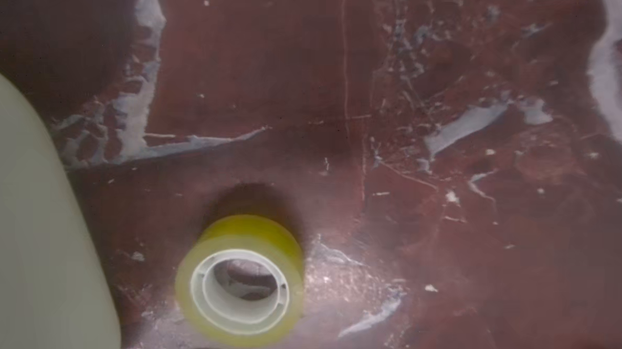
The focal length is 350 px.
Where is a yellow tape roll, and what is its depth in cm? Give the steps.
Pixel: (238, 322)
Edge pixels: (239, 215), (239, 346)
Apparent span = 346 - 215 = 131 px
Physical span ~ 4.8 cm
Distance = focal length * physical span / apparent span = 350 * 4.8 / 131 = 12.8 cm
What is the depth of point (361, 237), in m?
0.148
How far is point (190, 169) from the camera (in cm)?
13.6
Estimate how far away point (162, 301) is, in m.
0.152
